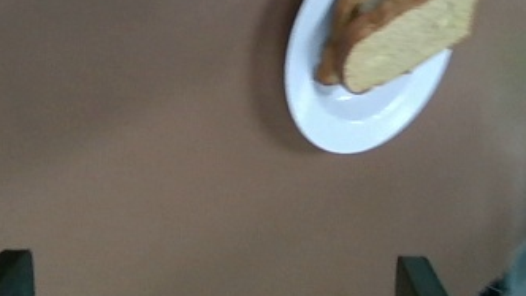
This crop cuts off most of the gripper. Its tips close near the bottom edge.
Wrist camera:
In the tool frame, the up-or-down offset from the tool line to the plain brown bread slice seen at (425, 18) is 64 millimeters up.
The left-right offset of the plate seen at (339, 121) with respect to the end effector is 91 millimeters right.
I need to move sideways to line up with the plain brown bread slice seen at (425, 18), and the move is 155 millimeters right.
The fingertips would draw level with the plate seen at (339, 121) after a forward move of 427 millimeters.
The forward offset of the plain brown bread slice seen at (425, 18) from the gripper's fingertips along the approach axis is 367 millimeters.
